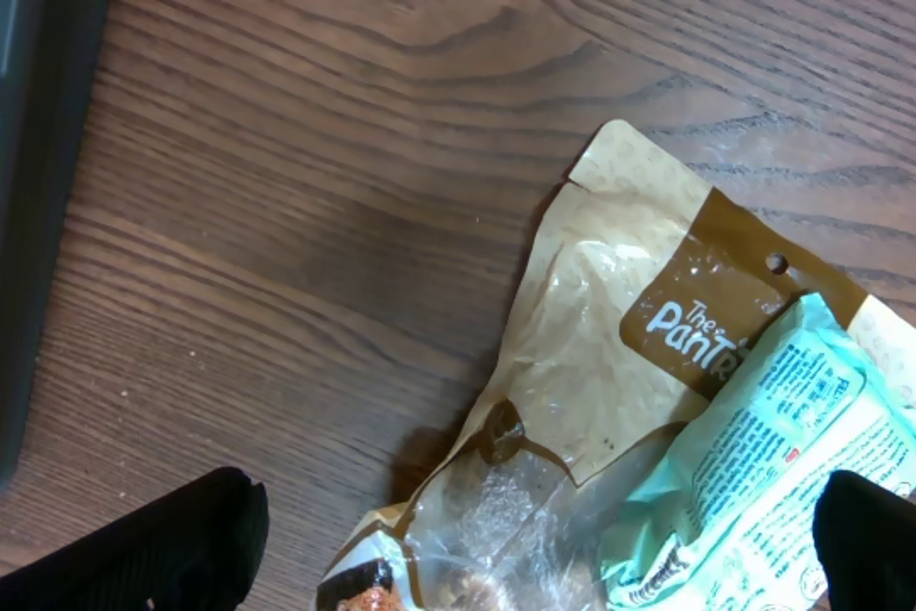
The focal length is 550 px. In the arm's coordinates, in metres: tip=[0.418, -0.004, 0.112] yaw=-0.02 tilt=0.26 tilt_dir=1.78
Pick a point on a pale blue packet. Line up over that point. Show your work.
Pale blue packet: pixel (808, 416)
Where the gripper would land: (537, 333)
Error right in the picture ≈ 0.088 m
Error up in the picture ≈ -0.016 m
Picture right, in the arm's axes = (cos(yaw), sin(yaw)) = (cos(-0.02), sin(-0.02)) = (1.000, -0.020)
Picture up, in the arm's axes = (-sin(yaw), cos(yaw)) = (0.020, 1.000)
Move = error right * picture right + error up * picture up = 0.088 * (1.000, -0.020) + (-0.016) * (0.020, 1.000) = (0.088, -0.018) m
Goal = tip + move = (0.418, -0.004) + (0.088, -0.018) = (0.506, -0.022) m
Length of the move = sqrt(0.088^2 + (-0.018)^2) = 0.090 m
Already lined up (within 0.02 m)? 0.090 >= 0.02, so no
